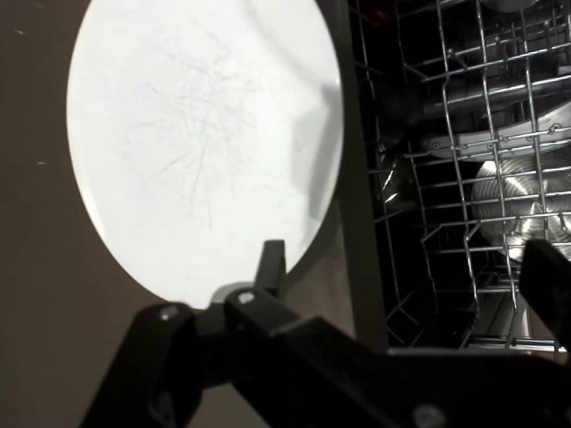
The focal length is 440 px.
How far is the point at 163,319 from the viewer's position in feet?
0.355

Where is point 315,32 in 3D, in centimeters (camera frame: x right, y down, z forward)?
(1.4, -8.3, 20.1)

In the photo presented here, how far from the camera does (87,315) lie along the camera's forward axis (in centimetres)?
35.4

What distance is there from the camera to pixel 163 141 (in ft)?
0.914

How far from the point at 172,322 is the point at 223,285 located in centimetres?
15.0

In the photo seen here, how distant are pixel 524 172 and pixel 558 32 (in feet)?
0.472

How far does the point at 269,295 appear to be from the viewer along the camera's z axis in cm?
12.2

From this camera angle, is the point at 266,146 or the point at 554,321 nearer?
the point at 554,321

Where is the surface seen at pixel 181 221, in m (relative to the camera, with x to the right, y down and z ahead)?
(-0.063, 0.005, 0.276)

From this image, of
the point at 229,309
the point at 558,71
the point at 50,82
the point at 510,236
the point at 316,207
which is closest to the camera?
the point at 229,309

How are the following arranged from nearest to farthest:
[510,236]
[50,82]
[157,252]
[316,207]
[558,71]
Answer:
[316,207], [157,252], [50,82], [558,71], [510,236]

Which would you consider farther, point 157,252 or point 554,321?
point 157,252

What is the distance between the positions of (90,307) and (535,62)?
46.8 cm

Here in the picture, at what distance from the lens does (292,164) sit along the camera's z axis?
0.224 metres

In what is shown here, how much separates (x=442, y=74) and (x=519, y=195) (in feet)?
0.523

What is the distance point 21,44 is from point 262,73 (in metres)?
0.233

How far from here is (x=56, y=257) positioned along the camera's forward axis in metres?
0.368

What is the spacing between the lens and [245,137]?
241 millimetres

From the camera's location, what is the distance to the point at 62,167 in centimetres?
34.5

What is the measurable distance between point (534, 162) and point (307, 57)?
14.36 inches

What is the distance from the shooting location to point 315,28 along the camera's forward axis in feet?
0.655

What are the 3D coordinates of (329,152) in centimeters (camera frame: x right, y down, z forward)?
(2.1, -2.9, 20.7)

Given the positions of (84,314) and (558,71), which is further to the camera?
(558,71)
